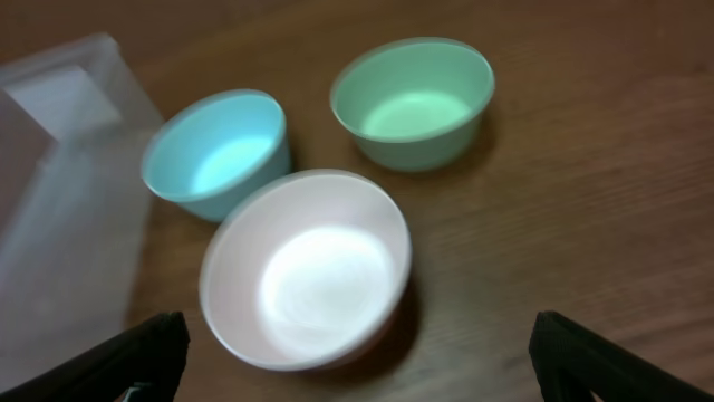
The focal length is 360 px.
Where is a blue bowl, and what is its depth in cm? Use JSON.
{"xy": [216, 154], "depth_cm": 34.0}
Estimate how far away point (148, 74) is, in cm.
50.8
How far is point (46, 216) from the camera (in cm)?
21.7
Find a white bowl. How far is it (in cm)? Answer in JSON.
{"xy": [308, 260], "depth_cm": 24.6}
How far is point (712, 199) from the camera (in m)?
0.212
